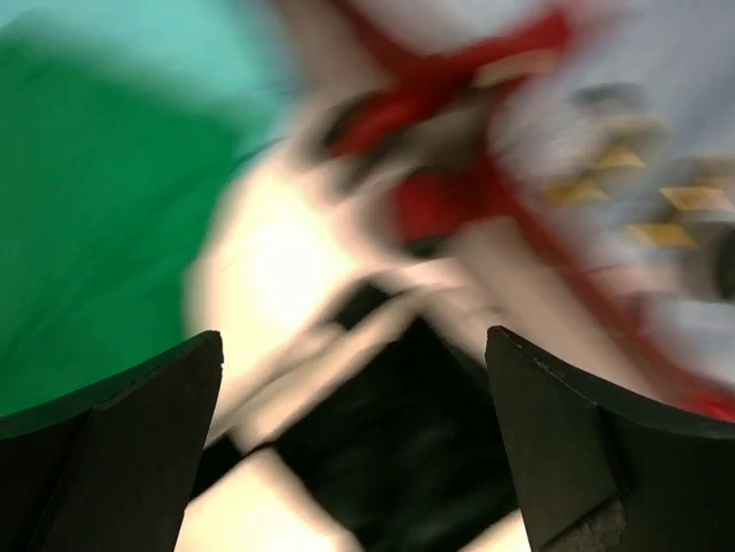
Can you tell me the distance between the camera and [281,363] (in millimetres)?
314

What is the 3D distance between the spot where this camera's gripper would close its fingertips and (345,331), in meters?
0.16

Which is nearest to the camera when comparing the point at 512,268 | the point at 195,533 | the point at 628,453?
the point at 628,453

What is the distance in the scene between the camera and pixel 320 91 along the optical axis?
0.990 feet

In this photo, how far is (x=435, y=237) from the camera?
0.29 m

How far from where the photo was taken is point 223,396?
30.7 cm

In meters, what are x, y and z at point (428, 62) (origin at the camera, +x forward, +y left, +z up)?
(0.277, -0.036, 0.133)

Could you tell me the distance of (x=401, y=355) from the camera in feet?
0.95

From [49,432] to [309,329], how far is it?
0.25 meters

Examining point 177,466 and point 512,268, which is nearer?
point 177,466

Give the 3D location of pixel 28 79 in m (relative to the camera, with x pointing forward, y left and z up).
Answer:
(0.280, 0.213, 0.124)

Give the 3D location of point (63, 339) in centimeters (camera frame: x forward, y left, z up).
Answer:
(29.7, 20.2, -4.0)

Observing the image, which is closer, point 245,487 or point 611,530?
point 611,530

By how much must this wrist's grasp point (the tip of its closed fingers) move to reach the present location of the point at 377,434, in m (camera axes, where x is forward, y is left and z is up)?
(0.137, -0.010, -0.078)

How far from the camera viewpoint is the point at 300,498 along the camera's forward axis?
0.908ft

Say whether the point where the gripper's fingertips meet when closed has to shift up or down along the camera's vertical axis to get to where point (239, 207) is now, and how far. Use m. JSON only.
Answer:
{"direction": "up", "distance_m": 0.068}

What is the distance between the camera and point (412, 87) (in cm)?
29.0

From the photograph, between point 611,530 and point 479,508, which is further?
point 479,508

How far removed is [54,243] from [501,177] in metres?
0.30

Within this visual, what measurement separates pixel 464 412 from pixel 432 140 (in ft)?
0.59

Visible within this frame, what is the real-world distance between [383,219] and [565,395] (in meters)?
0.24

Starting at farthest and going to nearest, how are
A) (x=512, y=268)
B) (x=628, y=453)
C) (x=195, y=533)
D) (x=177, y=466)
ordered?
(x=512, y=268), (x=195, y=533), (x=177, y=466), (x=628, y=453)

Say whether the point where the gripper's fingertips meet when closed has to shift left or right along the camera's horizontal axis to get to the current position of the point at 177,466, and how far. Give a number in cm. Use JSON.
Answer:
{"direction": "left", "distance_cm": 4.3}

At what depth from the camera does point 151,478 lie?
100mm

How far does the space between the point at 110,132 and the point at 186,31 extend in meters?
0.08

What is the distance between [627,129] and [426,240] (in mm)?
176

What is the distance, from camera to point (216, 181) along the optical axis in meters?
0.29
